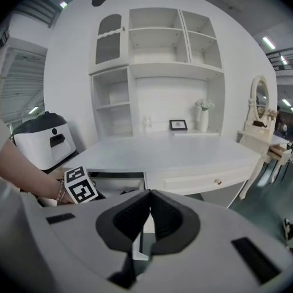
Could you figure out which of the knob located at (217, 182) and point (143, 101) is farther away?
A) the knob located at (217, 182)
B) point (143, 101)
B)

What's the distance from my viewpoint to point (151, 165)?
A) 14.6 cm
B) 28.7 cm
B)

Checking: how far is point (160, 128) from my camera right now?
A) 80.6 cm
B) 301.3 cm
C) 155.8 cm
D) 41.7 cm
A)

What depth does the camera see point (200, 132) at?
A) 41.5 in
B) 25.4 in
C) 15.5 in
B)

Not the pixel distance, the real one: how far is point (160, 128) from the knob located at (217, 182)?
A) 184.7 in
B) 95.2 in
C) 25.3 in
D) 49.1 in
C)

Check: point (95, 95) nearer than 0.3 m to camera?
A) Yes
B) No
B)

